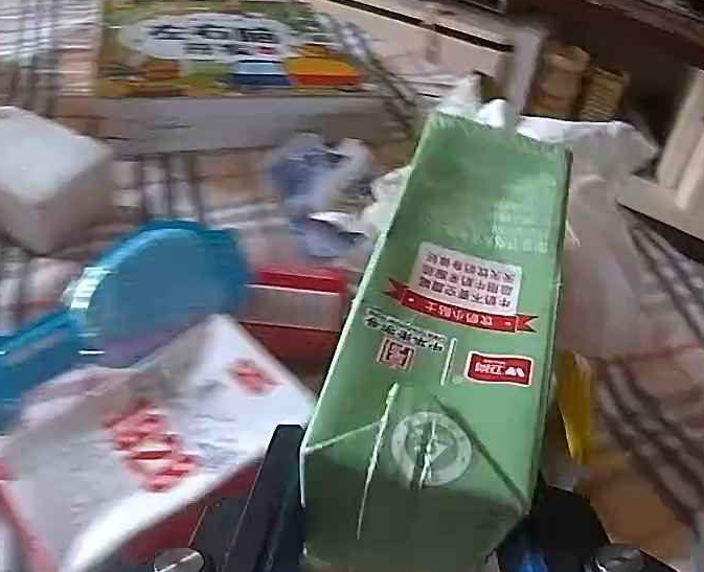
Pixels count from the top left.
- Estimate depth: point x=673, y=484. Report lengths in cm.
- 20.1cm.
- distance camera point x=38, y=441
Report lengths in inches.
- 6.0in.
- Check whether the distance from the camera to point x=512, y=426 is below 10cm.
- Yes.
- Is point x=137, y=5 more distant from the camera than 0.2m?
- Yes.
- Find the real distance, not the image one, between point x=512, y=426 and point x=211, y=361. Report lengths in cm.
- 11.3cm.
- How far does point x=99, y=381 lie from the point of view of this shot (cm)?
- 20.6cm.
